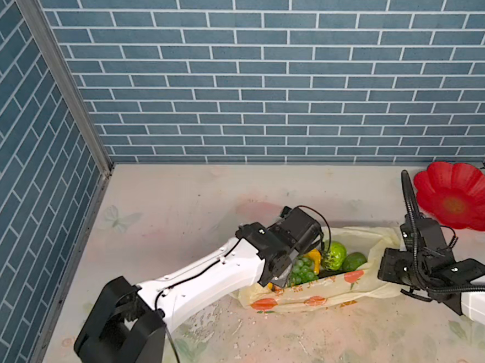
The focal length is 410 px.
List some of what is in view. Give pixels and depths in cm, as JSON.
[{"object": "red flower-shaped plate", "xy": [463, 196], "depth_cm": 116.9}]
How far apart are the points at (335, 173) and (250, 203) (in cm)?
28.0
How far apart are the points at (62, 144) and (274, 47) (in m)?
0.60
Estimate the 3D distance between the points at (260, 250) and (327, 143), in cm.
68.9
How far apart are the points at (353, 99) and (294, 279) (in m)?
0.51
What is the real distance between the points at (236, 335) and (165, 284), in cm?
44.9
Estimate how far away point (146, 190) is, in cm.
117.6
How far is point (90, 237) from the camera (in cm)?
107.9
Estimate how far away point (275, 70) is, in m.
1.02
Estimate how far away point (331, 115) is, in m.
1.13
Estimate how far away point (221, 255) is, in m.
0.56
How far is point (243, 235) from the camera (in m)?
0.61
